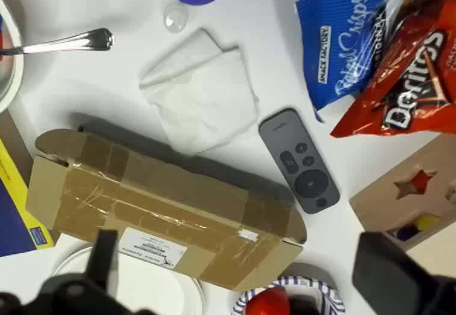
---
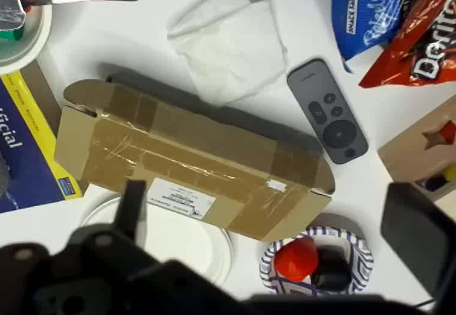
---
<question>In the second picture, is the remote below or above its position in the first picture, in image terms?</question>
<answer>above</answer>
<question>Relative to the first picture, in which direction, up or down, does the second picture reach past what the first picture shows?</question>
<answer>down</answer>
